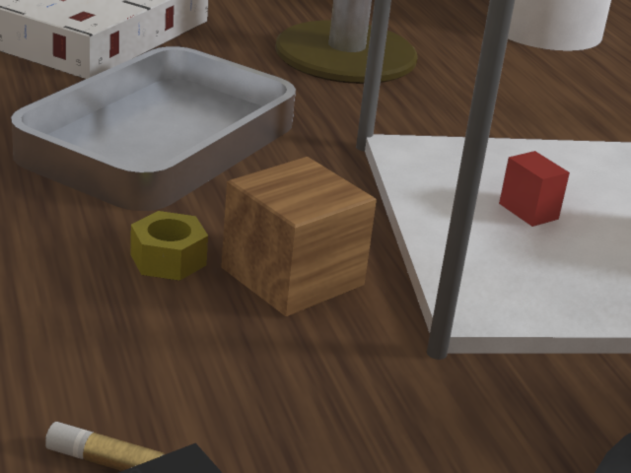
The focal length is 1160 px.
Query: Roughly how much farther back than the cube at (297, 234) is the tray at (152, 126)?
[A] 7.7 cm
[B] 16.9 cm
Result: [B]
Query: Checking: how far is the block at (533, 188) from my camera right now?
[A] 37.8 cm
[B] 24.1 cm
[C] 15.4 cm
[D] 59.2 cm
Result: [D]
Query: Which is the more distant of the nut at (169, 245) and the surface at (614, 66)?
[A] the surface at (614, 66)
[B] the nut at (169, 245)
Result: [A]
Query: Is the surface at (161, 355) further away from the camera than the surface at (597, 11)?
[A] No
[B] Yes
Result: [A]
Query: Please report the distance between the lens and the surface at (49, 248).
[A] 55.4 cm
[B] 21.4 cm
[C] 34.4 cm
[D] 89.0 cm
Result: [A]
Query: Report the point-to-point distance between the tray at (152, 126) and the block at (533, 188).
[A] 15.5 cm
[B] 10.8 cm
[C] 7.5 cm
[D] 22.3 cm
Result: [D]
